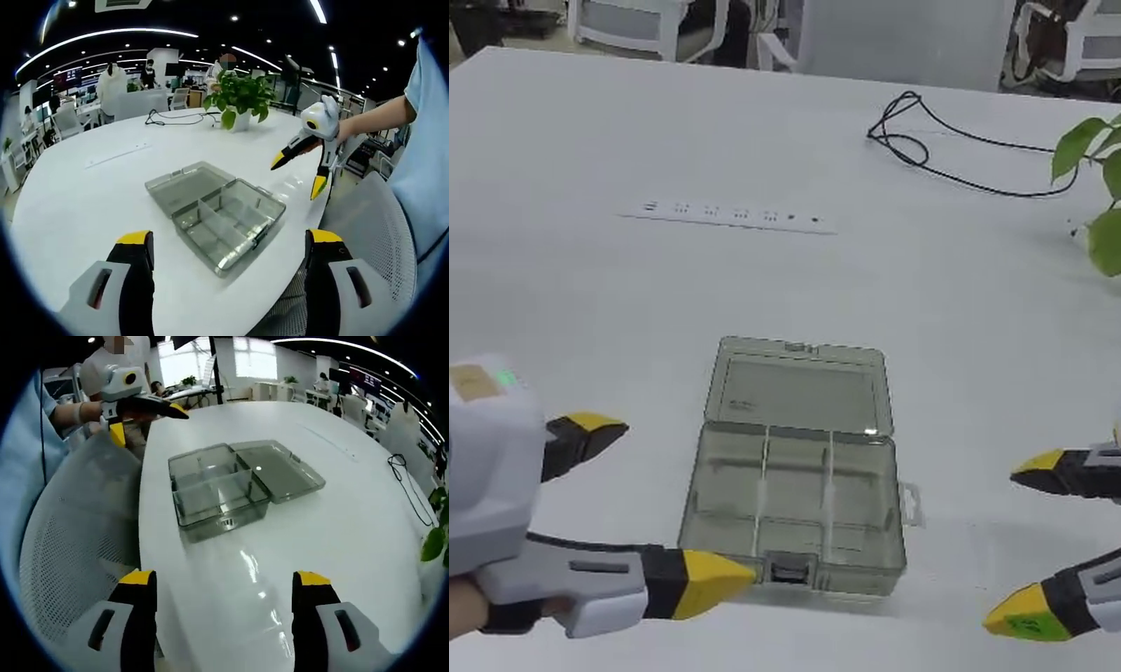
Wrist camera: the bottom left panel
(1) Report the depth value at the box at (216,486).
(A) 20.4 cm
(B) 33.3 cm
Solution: (A) 20.4 cm
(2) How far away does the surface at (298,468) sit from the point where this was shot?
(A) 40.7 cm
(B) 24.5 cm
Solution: (B) 24.5 cm
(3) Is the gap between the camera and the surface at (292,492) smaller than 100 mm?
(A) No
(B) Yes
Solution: (A) No
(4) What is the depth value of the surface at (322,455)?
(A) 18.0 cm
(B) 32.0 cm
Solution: (B) 32.0 cm
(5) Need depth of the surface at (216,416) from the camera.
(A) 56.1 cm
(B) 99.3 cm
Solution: (A) 56.1 cm
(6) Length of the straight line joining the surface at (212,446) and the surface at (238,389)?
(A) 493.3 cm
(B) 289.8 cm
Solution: (A) 493.3 cm
